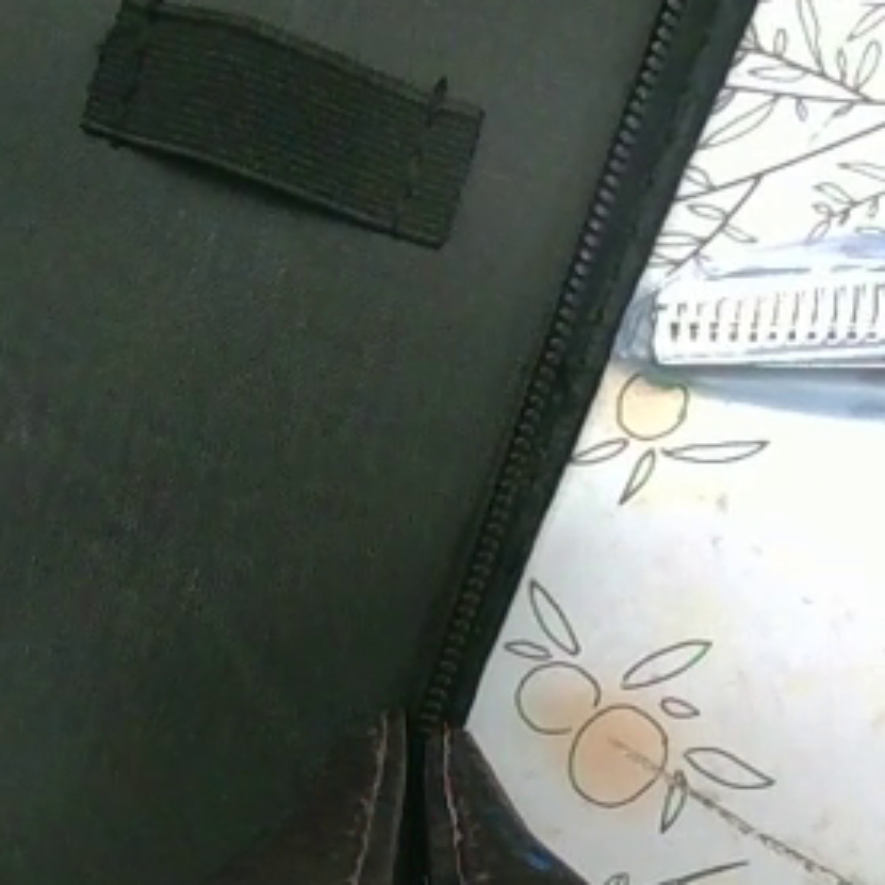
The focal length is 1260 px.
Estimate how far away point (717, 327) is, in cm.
14.4
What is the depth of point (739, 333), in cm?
14.4
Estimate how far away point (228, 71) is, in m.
0.139
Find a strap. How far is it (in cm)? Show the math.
Location: (212, 87)
Endpoints: (104, 53), (464, 175)
Size in pixels = sqrt((464 - 104)**2 + (175 - 53)**2) = 380 px
Actual size ~ 4.2 cm
Depth = focal length * actual size / size in pixels = 1260 * 4.2 / 380 = 13.9 cm
